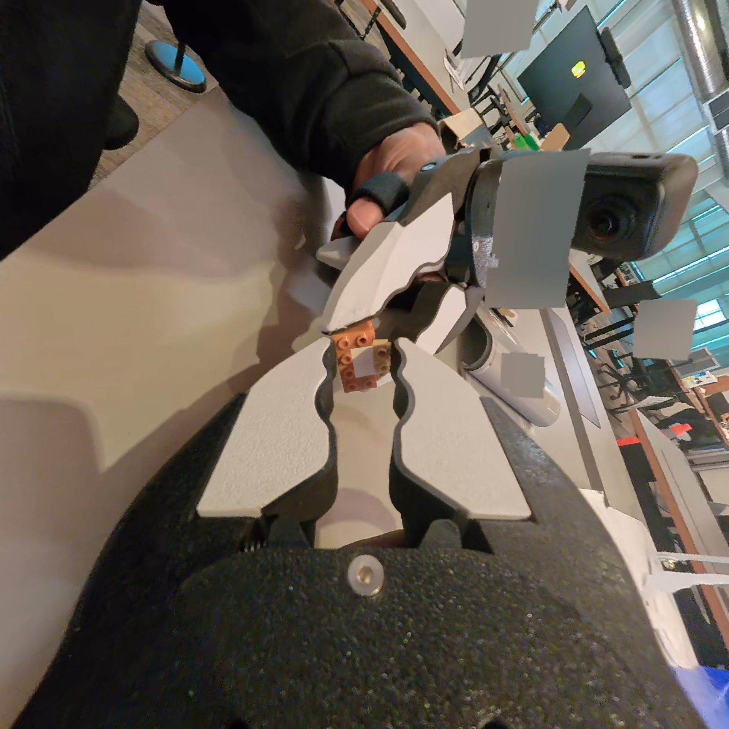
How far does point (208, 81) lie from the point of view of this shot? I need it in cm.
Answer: 154.4 centimeters
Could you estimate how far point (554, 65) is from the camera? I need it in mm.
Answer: 4427 millimeters
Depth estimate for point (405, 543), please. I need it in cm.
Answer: 17.4 centimeters
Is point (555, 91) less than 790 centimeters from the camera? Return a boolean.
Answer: true
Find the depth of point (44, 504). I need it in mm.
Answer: 105 millimeters
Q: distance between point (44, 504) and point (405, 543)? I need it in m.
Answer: 0.159 meters
